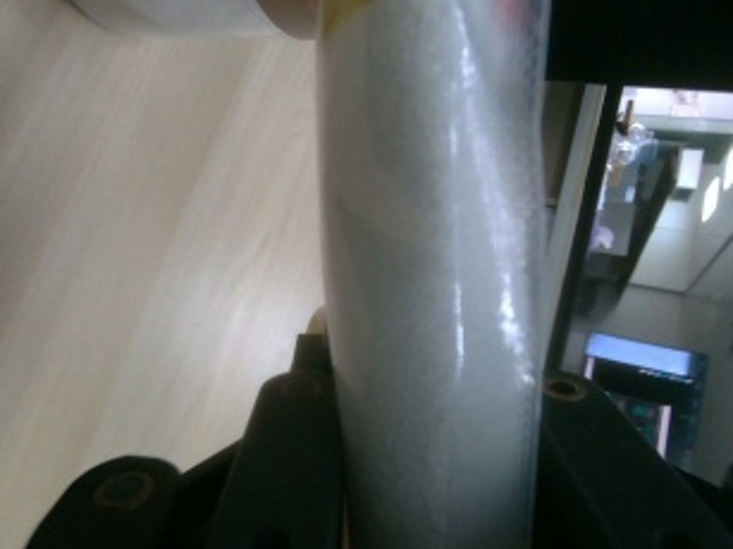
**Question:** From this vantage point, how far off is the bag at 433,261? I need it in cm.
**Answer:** 6.2 cm.

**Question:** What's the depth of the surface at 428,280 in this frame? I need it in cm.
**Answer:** 6.3 cm.

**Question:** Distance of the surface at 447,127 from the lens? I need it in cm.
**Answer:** 6.1 cm.

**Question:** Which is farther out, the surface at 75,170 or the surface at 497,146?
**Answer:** The surface at 75,170.

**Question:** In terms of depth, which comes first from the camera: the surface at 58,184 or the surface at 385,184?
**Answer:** The surface at 385,184.

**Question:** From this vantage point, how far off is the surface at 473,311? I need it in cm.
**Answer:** 6.3 cm.

